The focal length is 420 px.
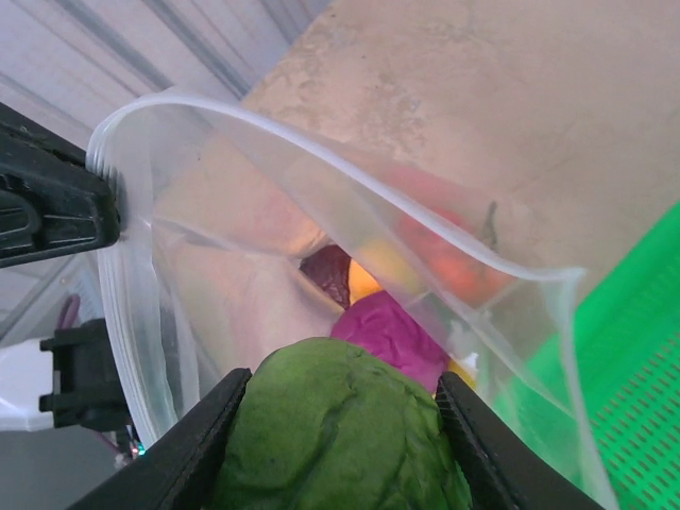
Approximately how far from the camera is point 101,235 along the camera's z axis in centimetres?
8.5

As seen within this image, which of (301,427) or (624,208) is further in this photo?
(624,208)

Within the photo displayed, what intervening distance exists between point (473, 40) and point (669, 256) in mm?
315

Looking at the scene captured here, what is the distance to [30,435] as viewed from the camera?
546 mm

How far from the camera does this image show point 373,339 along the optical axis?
0.811 feet

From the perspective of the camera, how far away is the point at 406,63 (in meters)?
0.477

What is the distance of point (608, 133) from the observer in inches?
14.23

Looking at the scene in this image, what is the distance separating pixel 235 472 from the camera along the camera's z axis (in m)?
0.073

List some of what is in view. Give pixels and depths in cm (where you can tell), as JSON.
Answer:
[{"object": "zipper", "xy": [334, 159]}, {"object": "dark green toy vegetable", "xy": [335, 424], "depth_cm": 7.6}]

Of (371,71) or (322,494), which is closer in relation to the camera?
(322,494)

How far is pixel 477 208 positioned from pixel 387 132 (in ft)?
0.449

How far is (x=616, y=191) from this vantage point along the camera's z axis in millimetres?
344

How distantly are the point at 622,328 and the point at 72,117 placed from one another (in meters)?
0.620

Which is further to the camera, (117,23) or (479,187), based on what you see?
(117,23)

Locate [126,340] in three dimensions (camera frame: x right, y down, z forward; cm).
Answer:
(-5.2, 2.2, 10.3)

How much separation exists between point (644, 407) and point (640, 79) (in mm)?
276

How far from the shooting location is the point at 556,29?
413mm

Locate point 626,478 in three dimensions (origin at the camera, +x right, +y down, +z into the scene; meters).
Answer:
(0.197, 0.154, 0.283)
